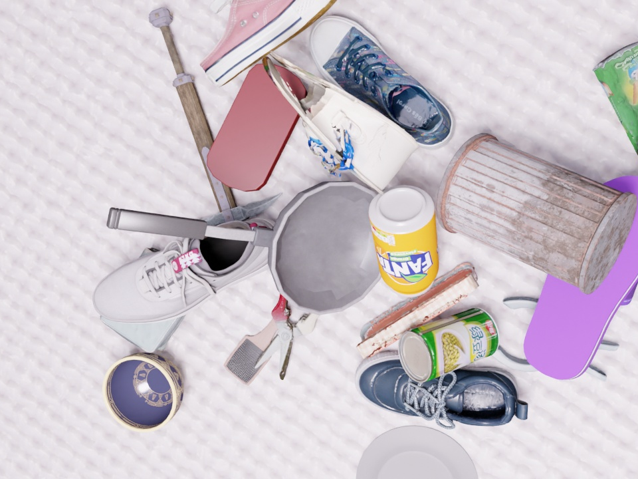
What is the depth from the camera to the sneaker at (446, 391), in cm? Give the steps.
Edge pixels: (356, 377), (528, 410)
Actual size across the view: about 23.4 cm
Apparent size = sqrt((528 - 356)^2 + (410 - 377)^2) = 175 px
Focal length: about 610 px
Depth = focal length * actual size / apparent size = 610 * 23.4 / 175 = 81.6 cm
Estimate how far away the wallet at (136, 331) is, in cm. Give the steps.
Edge pixels: (157, 249), (108, 327)
Actual size across the view: about 13.3 cm
Apparent size = sqrt((157 - 108)^2 + (327 - 249)^2) = 92 px
Depth = focal length * actual size / apparent size = 610 * 13.3 / 92 = 88.2 cm
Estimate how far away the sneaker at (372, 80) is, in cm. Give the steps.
Edge pixels: (313, 25), (447, 141)
Actual size across the view: about 22.9 cm
Apparent size = sqrt((447 - 313)^2 + (141 - 25)^2) = 177 px
Depth = focal length * actual size / apparent size = 610 * 22.9 / 177 = 78.9 cm
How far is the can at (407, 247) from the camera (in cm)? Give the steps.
Edge pixels: (399, 186), (409, 295)
Actual size across the view: about 13.9 cm
Apparent size = sqrt((409 - 399)^2 + (295 - 186)^2) = 109 px
Depth = focal length * actual size / apparent size = 610 * 13.9 / 109 = 77.8 cm
